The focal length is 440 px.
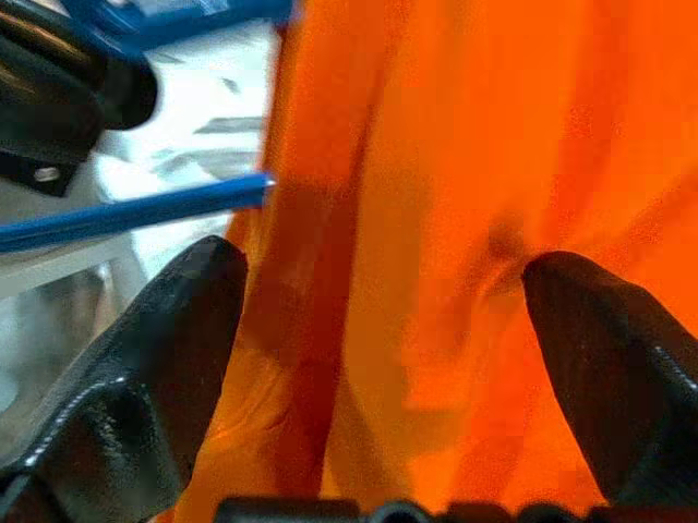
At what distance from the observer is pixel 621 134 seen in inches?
3.71

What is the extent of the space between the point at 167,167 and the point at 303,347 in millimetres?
1000

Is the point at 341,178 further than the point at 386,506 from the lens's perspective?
Yes

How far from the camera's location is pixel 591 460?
7.7cm

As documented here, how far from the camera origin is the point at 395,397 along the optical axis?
0.099 m

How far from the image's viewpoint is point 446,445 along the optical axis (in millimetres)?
103

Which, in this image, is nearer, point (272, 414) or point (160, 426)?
point (160, 426)

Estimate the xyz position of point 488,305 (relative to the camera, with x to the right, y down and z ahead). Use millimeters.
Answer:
(30, 11, 97)

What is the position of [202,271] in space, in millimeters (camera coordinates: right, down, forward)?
(-27, 3, 81)

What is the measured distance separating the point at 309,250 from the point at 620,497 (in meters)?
0.069

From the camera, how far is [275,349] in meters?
0.110

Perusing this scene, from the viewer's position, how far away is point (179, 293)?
0.240 ft

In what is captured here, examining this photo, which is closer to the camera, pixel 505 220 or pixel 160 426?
pixel 160 426

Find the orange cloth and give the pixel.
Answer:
(436, 218)

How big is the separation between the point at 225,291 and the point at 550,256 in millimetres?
67

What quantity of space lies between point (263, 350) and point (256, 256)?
0.025 metres

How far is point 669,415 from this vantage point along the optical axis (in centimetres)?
6.1

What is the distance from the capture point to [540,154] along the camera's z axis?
0.090 metres
